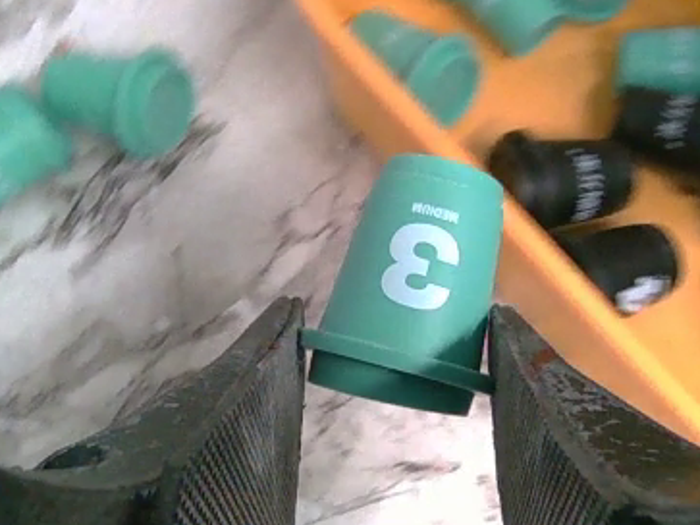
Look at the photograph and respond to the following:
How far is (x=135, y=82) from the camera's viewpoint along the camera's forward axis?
241 mm

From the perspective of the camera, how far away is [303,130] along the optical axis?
274 millimetres

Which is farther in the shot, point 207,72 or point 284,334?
point 207,72

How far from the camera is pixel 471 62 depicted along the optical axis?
0.818 feet

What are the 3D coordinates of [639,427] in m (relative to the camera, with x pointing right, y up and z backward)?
(0.033, -0.019, -0.085)

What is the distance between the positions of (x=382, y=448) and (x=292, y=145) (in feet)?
0.362

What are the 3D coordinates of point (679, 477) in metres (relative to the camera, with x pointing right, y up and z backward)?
(0.030, -0.019, -0.067)

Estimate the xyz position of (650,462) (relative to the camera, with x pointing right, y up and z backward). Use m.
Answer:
(0.030, -0.020, -0.073)

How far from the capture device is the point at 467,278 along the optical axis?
0.131m

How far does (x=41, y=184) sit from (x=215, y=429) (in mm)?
204

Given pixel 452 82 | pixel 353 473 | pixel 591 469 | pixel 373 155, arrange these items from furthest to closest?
pixel 373 155 > pixel 452 82 > pixel 353 473 > pixel 591 469

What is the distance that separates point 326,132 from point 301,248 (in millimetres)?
47

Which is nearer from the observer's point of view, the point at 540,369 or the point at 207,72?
the point at 540,369

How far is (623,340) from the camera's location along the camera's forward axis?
0.172 meters

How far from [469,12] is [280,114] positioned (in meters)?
0.080

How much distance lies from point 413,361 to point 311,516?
0.383 feet

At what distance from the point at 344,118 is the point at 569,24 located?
0.099 m

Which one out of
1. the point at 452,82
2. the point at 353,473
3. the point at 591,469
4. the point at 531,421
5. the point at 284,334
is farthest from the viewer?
the point at 452,82

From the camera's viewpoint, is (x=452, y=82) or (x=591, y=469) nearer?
(x=591, y=469)

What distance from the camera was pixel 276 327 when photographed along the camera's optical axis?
5.00 inches

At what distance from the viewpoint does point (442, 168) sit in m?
0.137

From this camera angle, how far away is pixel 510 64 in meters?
0.279

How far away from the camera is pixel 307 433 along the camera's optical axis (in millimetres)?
231
